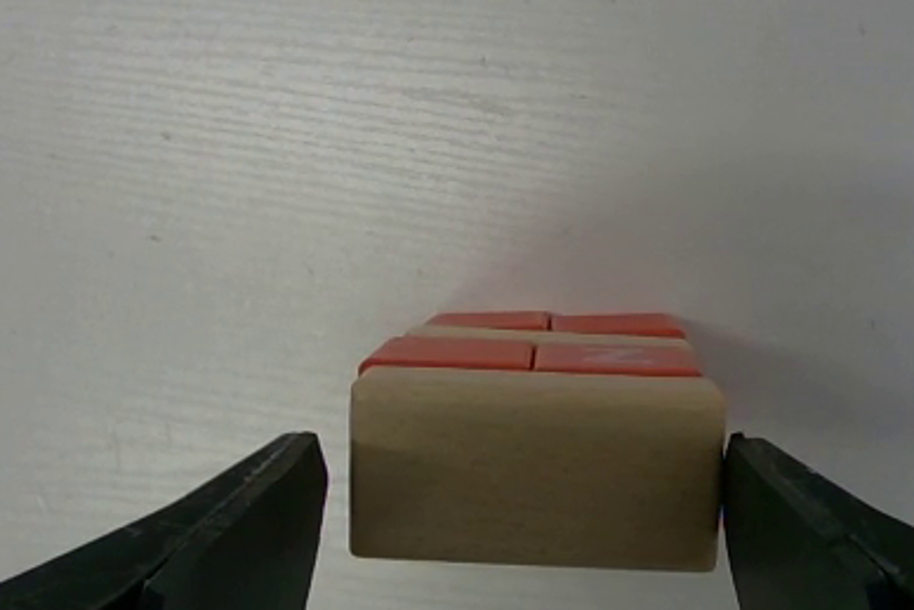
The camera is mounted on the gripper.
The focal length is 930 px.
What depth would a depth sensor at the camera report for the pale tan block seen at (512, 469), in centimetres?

14.4 cm

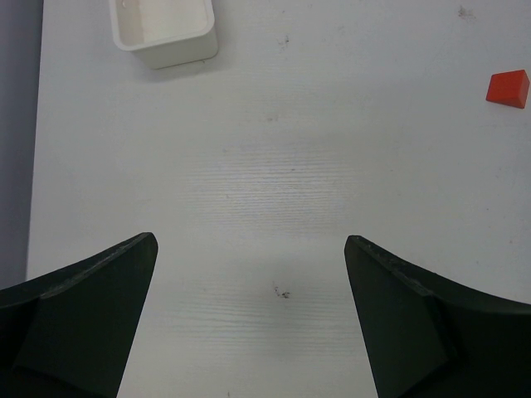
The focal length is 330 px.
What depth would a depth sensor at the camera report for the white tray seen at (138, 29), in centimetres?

35.7 cm

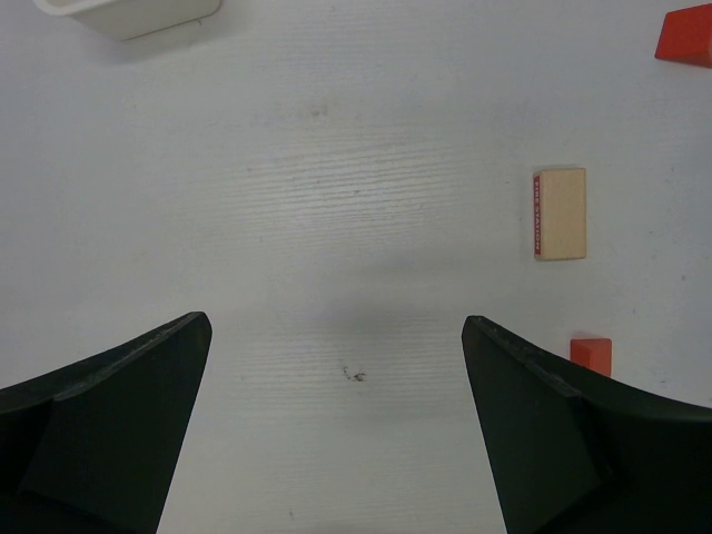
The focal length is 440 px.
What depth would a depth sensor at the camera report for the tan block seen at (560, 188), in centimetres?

27.9 cm

